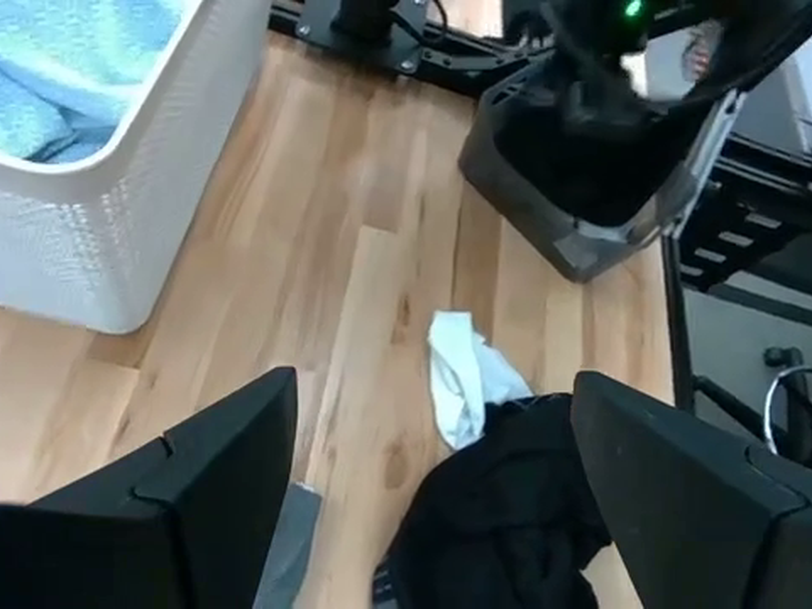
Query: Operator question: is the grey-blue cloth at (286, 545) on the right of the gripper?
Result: no
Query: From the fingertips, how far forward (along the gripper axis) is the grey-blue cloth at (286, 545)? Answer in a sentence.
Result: In the pointing direction, the distance still to close between the jaws and the grey-blue cloth at (286, 545) is 7.4 in.
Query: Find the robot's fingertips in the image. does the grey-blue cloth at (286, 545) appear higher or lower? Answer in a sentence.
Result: The grey-blue cloth at (286, 545) is lower in the image.
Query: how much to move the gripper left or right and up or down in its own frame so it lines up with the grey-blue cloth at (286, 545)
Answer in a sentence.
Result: The sideways and vertical offset from the gripper's axis to the grey-blue cloth at (286, 545) is 3.1 in to the left and 8.4 in down.
